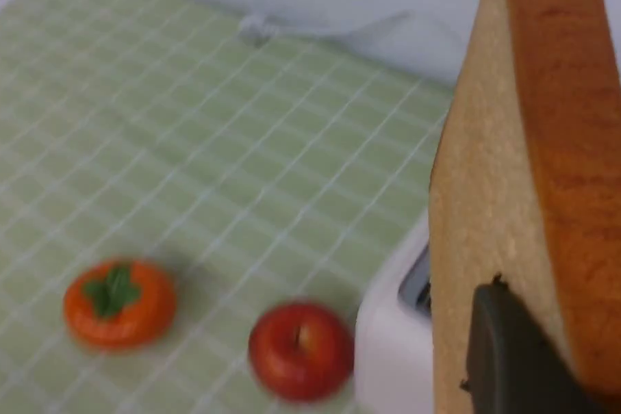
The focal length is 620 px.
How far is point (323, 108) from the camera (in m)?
0.698
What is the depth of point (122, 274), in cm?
52.0
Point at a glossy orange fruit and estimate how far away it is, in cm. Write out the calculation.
Position in the image: (120, 298)
Edge pixels: (63, 304), (175, 304)
Size in pixels = 175 − 63 = 112 px
Real size ≈ 9.1 cm
Depth = focal length × real size ÷ size in pixels = 620 × 9.1 ÷ 112 = 50.4 cm
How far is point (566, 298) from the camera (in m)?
0.079
